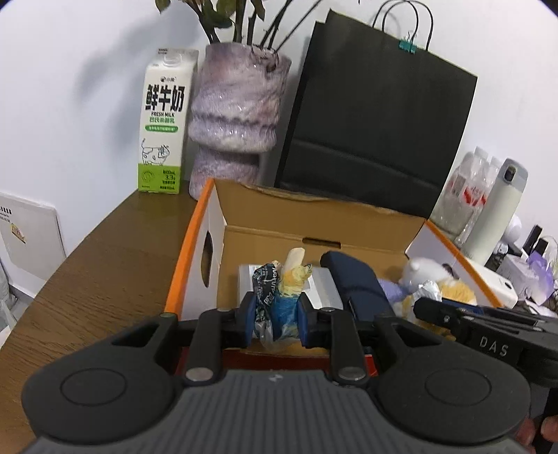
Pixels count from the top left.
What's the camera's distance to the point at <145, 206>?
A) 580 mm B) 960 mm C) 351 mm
C

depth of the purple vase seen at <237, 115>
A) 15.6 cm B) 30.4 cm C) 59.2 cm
B

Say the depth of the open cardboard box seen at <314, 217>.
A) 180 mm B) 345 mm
B

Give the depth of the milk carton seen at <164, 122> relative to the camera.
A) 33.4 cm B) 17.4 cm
A

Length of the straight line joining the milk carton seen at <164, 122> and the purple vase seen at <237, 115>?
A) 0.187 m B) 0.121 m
B

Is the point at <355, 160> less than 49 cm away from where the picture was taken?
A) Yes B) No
A

